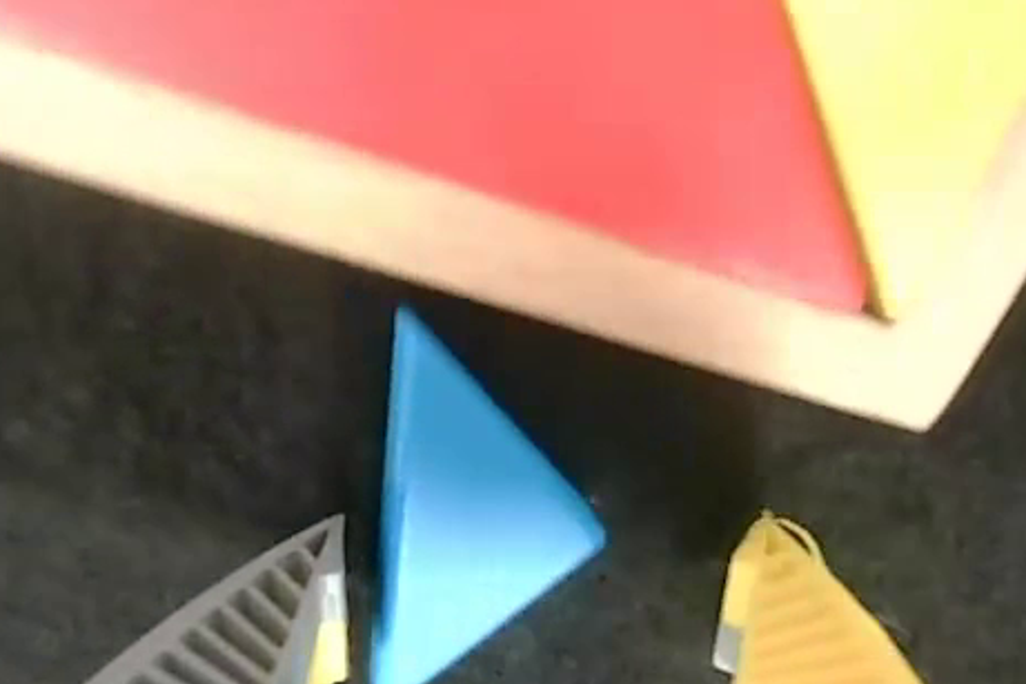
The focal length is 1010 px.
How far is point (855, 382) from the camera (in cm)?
10.9
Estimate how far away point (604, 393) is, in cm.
11.5
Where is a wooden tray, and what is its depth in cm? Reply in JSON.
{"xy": [392, 226], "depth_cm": 10.3}
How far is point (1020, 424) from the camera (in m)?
0.116
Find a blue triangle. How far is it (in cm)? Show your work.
Pixel: (470, 520)
Edge pixels: (384, 509), (599, 524)
Apparent span = √((599 - 384)² + (524 - 509)²) = 216 px
Real span ≈ 2.5 cm
Depth = focal length × real span / apparent span = 1010 × 2.5 / 216 = 11.7 cm
